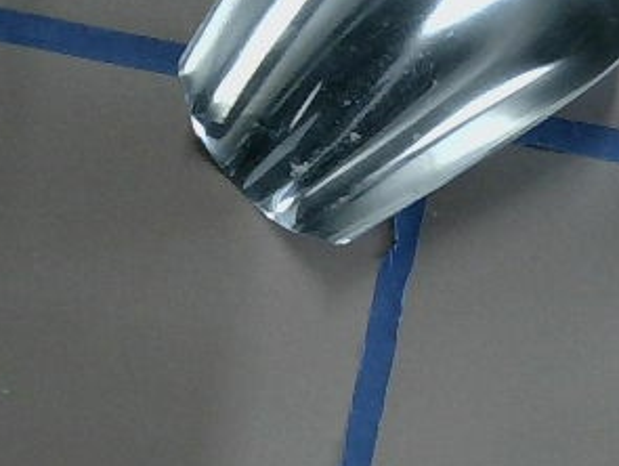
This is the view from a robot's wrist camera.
Query: Has the metal scoop @ (443,3) got more than 10 centimeters of space between it and the camera? Yes or no?
Result: Yes.
Query: Tell me the distance from the viewpoint to pixel (523,47). No need to be exact.
Result: About 28 centimeters.
Query: What depth would a depth sensor at the camera report for pixel (36,378)? No need to be exact.
Result: About 31 centimeters.
Query: How far away does pixel (345,147) sit from the point where this was shot? No need to be exact.
Result: About 29 centimeters.
